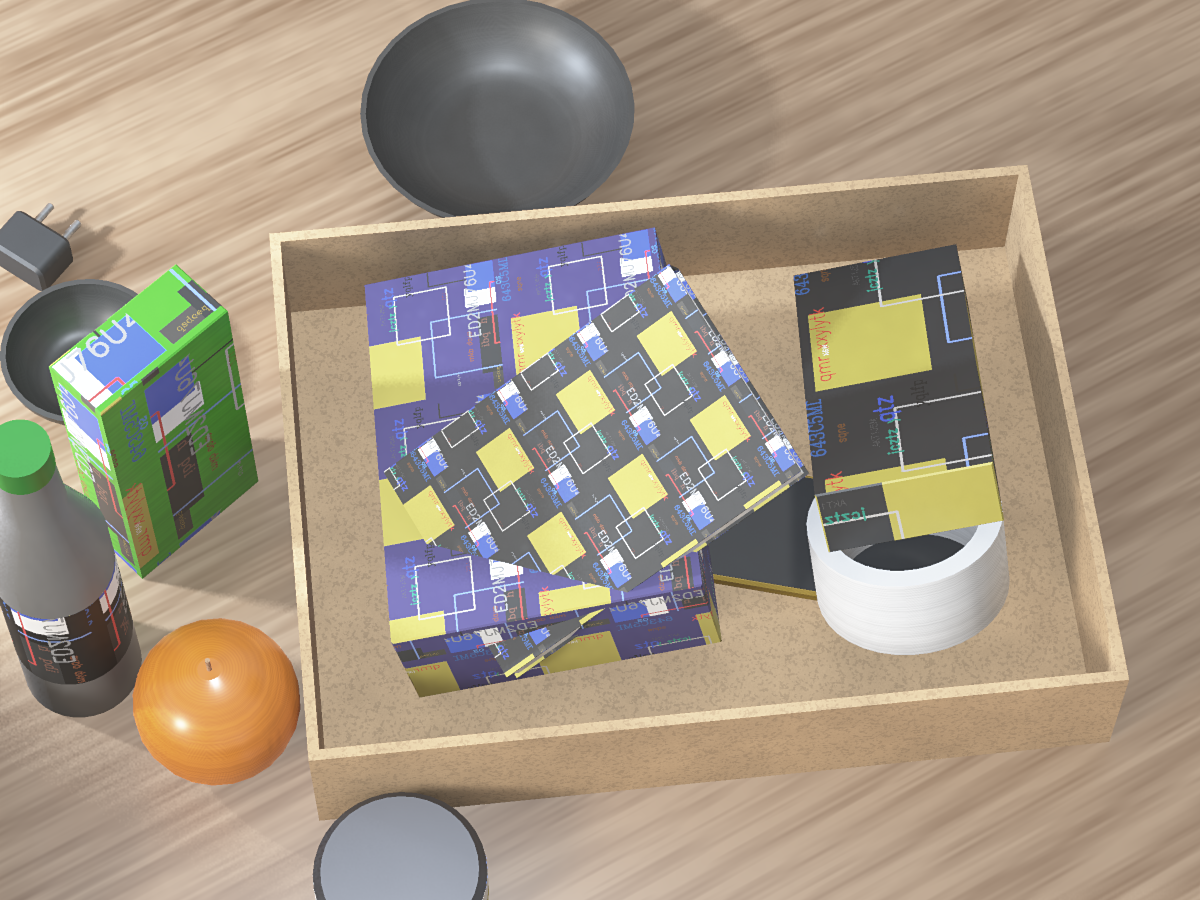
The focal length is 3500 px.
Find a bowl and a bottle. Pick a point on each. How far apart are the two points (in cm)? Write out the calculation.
Bowl: pixel (497, 109), depth ~ 194.9 cm
Bottle: pixel (61, 583), depth ~ 165.2 cm
Offset in the image plane ~ 32.0 cm
Depth offset = 194.9 - 165.2 = 29.7 cm
Distance = sqrt(offset in the image plane**2 + depth offset**2) = sqrt(32.0**2 + 29.7**2) = 43.7 cm
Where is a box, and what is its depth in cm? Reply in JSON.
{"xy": [158, 418], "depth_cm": 170.7}
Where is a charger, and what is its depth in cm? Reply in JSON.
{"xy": [35, 248], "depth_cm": 188.2}
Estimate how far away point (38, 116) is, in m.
1.951
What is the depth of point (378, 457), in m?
1.770
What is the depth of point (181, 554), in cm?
182.1
